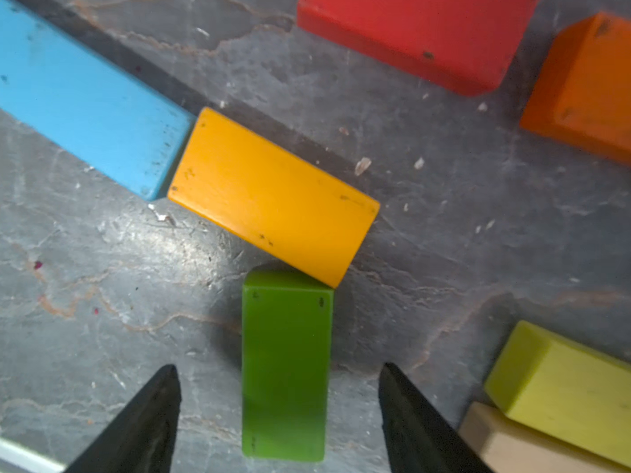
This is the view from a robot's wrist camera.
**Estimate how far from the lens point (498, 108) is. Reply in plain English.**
The camera sees point (498, 108) at a depth of 10.5 cm.

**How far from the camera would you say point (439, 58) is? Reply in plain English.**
From the viewpoint of this photo, point (439, 58) is 8.6 cm away.

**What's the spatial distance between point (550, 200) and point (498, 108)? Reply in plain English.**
Measured in 3D, the distance from point (550, 200) to point (498, 108) is 3.5 cm.

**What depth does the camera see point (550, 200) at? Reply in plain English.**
The distance between the camera and point (550, 200) comes out to 11.2 cm.

